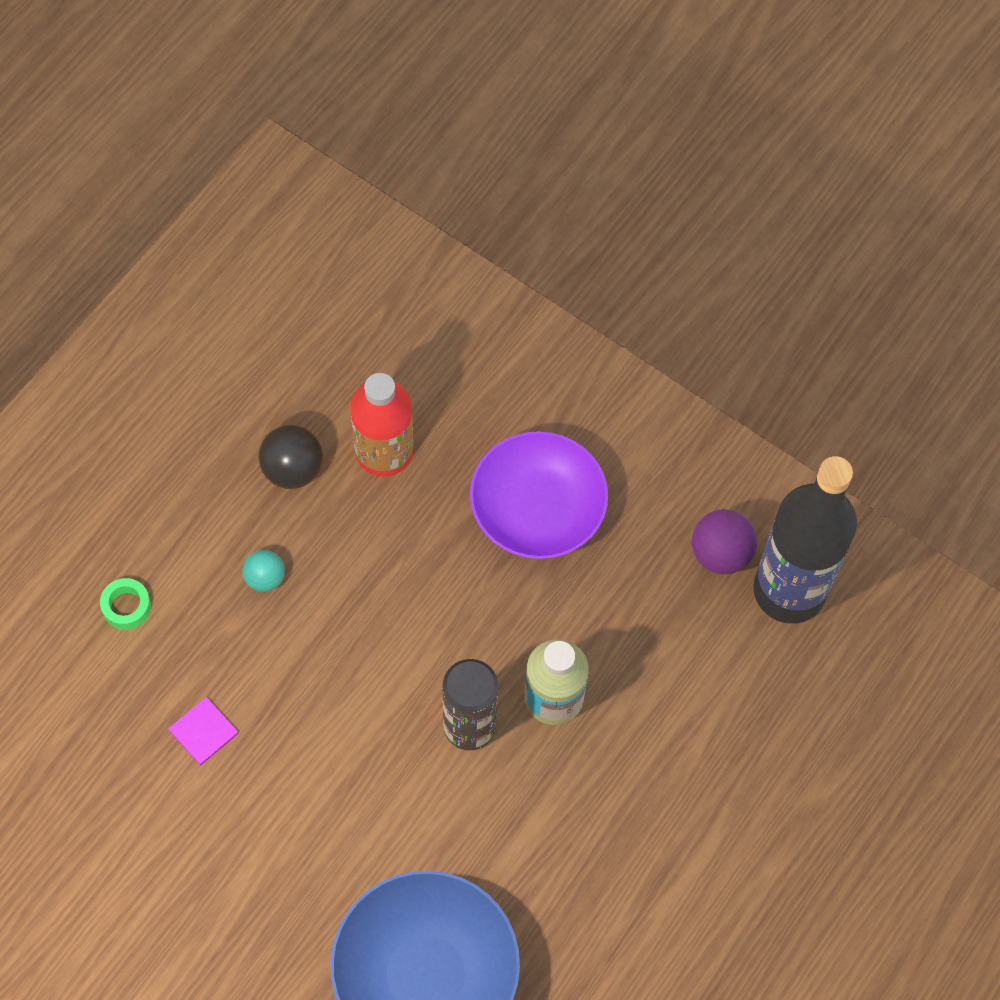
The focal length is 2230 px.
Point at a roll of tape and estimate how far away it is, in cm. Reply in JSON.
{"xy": [118, 590], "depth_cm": 227.5}
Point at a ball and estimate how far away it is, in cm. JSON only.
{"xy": [724, 541], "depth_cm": 225.3}
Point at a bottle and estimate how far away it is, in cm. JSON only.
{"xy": [807, 545], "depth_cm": 210.9}
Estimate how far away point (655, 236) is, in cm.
327.7
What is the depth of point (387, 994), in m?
2.128
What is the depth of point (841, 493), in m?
2.042
